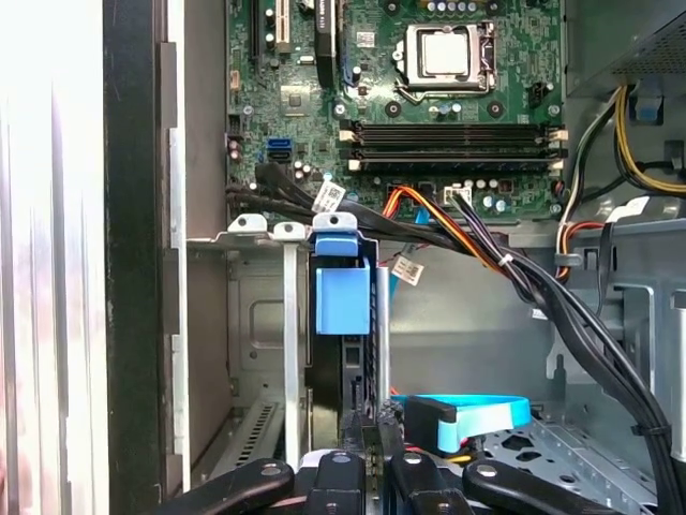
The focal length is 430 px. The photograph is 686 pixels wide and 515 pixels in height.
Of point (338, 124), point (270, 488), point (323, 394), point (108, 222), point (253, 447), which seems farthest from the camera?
point (338, 124)

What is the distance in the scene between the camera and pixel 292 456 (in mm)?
169

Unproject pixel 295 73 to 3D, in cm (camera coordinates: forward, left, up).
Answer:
(30.5, 3.5, 13.6)

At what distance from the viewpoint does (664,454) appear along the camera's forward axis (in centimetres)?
19.1

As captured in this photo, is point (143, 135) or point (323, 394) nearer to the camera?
point (143, 135)

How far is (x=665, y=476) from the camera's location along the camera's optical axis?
7.50 inches

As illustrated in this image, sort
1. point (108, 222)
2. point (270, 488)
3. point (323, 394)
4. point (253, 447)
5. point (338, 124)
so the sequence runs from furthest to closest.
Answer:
point (338, 124) > point (253, 447) > point (323, 394) > point (108, 222) > point (270, 488)

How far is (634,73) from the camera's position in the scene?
279 millimetres

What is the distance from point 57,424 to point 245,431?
172mm

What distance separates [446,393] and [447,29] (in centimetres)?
27.0

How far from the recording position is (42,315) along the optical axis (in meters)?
0.320

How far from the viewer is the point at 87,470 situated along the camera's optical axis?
1.057 ft

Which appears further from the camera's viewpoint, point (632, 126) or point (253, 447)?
point (632, 126)

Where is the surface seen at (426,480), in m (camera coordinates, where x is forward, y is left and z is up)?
(0.099, -0.019, -0.051)

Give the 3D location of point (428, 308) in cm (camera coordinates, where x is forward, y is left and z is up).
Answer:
(32.6, -6.5, -3.5)

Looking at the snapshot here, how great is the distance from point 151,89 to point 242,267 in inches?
7.20

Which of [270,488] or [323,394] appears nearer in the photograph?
[270,488]

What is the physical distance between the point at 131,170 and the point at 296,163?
163 mm

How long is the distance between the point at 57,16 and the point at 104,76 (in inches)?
9.86

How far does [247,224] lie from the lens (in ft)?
0.540

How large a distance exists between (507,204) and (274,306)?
187 millimetres

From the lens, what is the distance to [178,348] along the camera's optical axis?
0.156 meters

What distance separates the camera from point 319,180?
30.4cm
